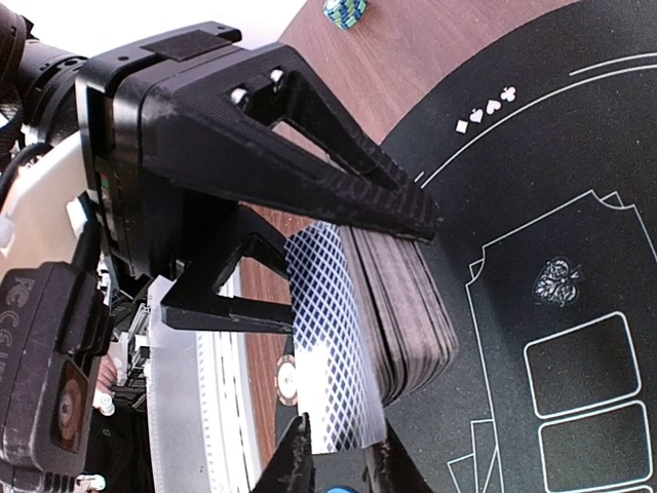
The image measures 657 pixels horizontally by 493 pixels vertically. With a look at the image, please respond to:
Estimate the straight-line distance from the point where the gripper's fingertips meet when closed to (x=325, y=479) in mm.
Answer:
153

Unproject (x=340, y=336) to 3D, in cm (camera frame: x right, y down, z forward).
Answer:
(0.2, 2.3, 8.3)

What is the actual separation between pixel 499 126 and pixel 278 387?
23.5cm

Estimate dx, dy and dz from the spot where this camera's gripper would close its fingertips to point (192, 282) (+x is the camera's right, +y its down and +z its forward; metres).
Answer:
(-0.056, -0.040, 0.033)

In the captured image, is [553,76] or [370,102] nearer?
[553,76]

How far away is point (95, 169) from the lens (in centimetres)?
8.3

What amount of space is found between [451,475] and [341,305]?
124 mm

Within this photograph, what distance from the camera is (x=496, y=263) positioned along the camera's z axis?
14.8 centimetres

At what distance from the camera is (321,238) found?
0.099 meters

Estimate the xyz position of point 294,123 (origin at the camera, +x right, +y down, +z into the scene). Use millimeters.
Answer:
(-13, -41, 113)

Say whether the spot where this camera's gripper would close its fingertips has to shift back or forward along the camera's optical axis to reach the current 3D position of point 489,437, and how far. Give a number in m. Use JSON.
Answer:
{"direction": "forward", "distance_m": 0.037}

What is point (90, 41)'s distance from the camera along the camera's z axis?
16.78 inches

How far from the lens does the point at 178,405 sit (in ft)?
1.592

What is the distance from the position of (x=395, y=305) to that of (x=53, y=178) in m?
0.098

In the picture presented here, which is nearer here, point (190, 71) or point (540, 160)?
point (190, 71)

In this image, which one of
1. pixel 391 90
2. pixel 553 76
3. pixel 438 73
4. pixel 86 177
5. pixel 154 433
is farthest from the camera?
pixel 154 433

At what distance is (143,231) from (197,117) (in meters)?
0.044

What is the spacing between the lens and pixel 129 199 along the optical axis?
0.278 ft

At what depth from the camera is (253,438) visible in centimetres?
29.2

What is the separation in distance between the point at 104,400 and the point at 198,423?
45.1 cm

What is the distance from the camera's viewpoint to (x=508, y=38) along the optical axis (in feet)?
0.513

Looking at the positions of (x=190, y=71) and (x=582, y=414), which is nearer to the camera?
(x=190, y=71)

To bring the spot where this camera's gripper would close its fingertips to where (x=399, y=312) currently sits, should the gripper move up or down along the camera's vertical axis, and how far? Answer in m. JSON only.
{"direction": "up", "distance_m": 0.039}

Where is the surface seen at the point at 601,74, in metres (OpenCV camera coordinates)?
(0.122, -0.077, 0.113)

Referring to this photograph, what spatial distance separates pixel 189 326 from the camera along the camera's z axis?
0.411 feet

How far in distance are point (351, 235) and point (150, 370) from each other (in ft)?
2.607

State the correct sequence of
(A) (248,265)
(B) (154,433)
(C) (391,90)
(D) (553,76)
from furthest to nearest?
1. (B) (154,433)
2. (A) (248,265)
3. (C) (391,90)
4. (D) (553,76)
